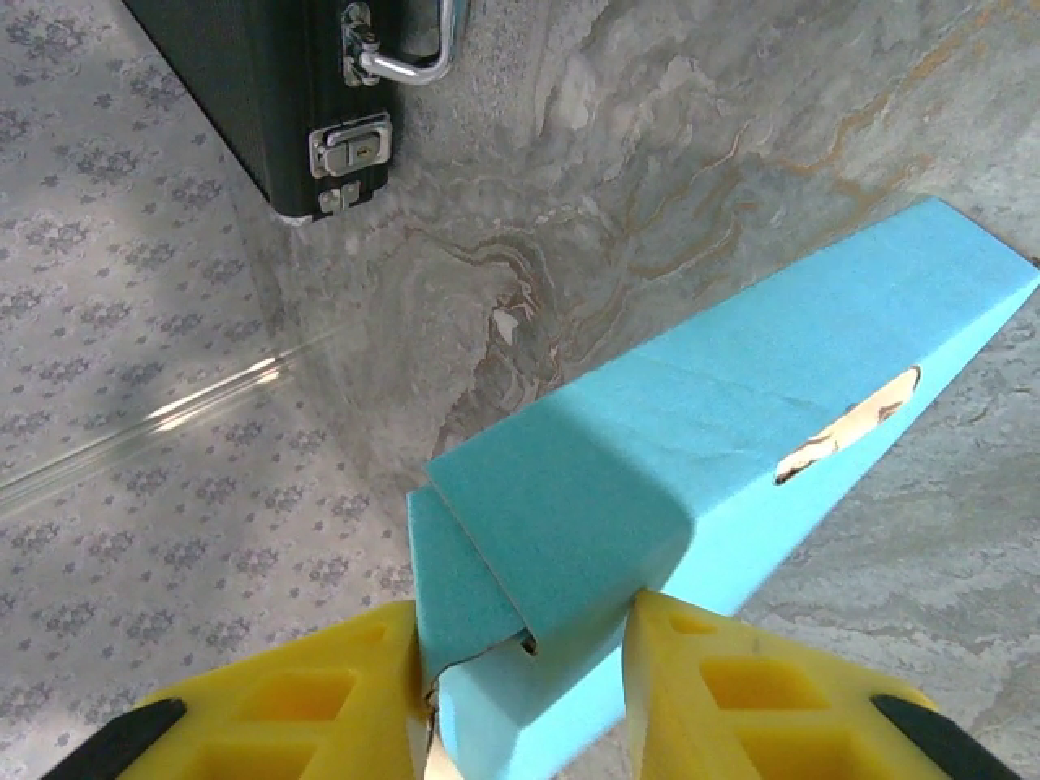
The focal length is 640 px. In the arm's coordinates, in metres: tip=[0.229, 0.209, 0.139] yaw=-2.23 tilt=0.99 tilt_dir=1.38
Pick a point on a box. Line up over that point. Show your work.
Box: at (699, 439)
Spot straight below the gripper: (529, 630)
Error right in the picture ≈ -0.003 m
Error up in the picture ≈ 0.013 m
Picture right, in the arm's axes = (cos(yaw), sin(yaw)) = (cos(-2.23), sin(-2.23)) = (-0.612, -0.790)
Picture up, in the arm's axes = (-sin(yaw), cos(yaw)) = (0.790, -0.612)
Move = error right × picture right + error up × picture up = -0.003 × (-0.612, -0.790) + 0.013 × (0.790, -0.612) = (0.012, -0.006) m
New position = tip + move = (0.229, 0.209) + (0.012, -0.006) = (0.241, 0.203) m
Distance to move = √(0.012² + (-0.006)²) = 0.013 m
Lined up before the move (within 0.02 m)? 0.013 < 0.02, so yes
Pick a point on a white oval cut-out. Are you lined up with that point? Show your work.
White oval cut-out: at (845, 426)
Spot straight below the gripper: (529, 630)
Error right in the picture ≈ 0.007 m
Error up in the picture ≈ 0.006 m
Picture right, in the arm's axes = (cos(yaw), sin(yaw)) = (cos(-2.23), sin(-2.23)) = (-0.612, -0.790)
Picture up, in the arm's axes = (-sin(yaw), cos(yaw)) = (0.790, -0.612)
Move = error right × picture right + error up × picture up = 0.007 × (-0.612, -0.790) + 0.006 × (0.790, -0.612) = (0.000, -0.009) m
New position = tip + move = (0.229, 0.209) + (0.000, -0.009) = (0.229, 0.200) m
Distance to move = √(0.000² + (-0.009)²) = 0.009 m
Lined up (within 0.02 m)? 0.009 < 0.02, so yes
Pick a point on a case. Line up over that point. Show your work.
Case: at (277, 82)
Spot straight below the gripper: (529, 630)
Error right in the picture ≈ -0.235 m
Error up in the picture ≈ -0.006 m (as if seen from straight overhead; perspective puts the point's pixel above the landing spot)
Picture right, in the arm's axes = (cos(yaw), sin(yaw)) = (cos(-2.23), sin(-2.23)) = (-0.612, -0.790)
Picture up, in the arm's axes = (-sin(yaw), cos(yaw)) = (0.790, -0.612)
Move = error right × picture right + error up × picture up = -0.235 × (-0.612, -0.790) + (-0.006) × (0.790, -0.612) = (0.139, 0.189) m
New position = tip + move = (0.229, 0.209) + (0.139, 0.189) = (0.368, 0.398) m
Distance to move = √(0.139² + 0.189²) = 0.235 m
Lined up before the move (within 0.02 m)? 0.235 ≥ 0.02, so no
